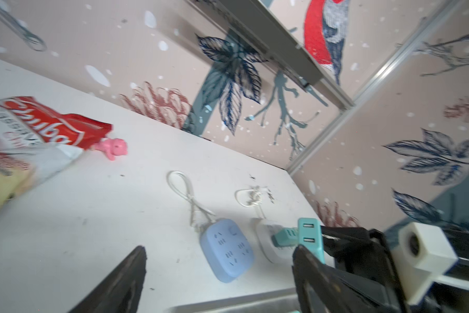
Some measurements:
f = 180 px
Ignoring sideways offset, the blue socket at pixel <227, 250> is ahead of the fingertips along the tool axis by 0.165 meters.
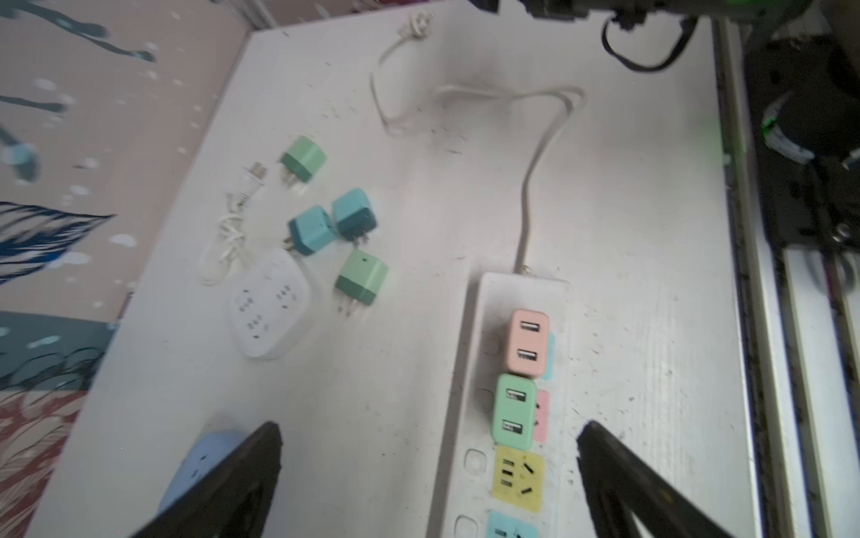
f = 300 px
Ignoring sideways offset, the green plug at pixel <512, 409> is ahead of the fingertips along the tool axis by 0.073 meters.
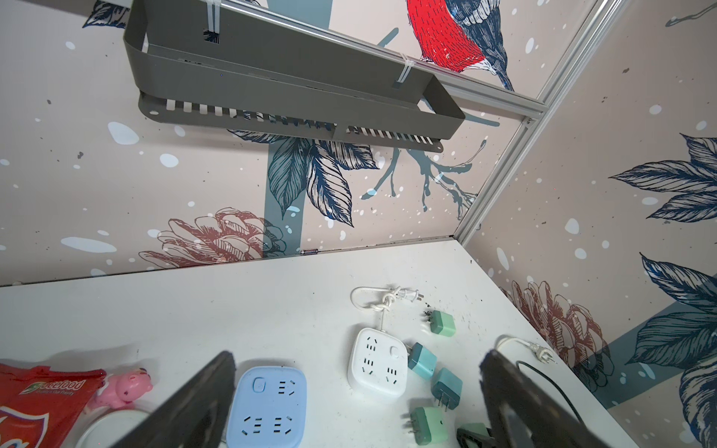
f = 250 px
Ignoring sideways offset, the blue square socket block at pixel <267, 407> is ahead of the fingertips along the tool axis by 0.138 meters.
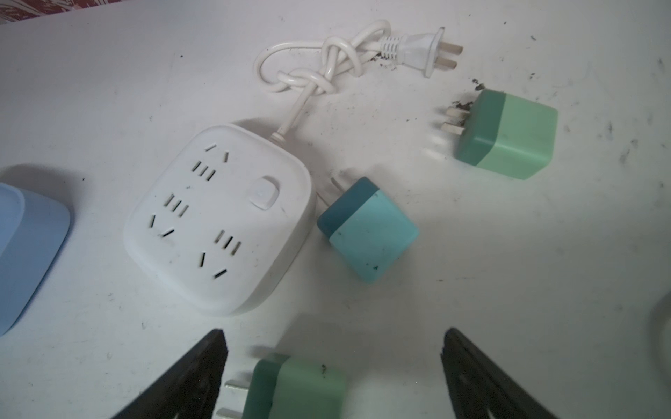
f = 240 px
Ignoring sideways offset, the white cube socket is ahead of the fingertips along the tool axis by 0.057 meters.
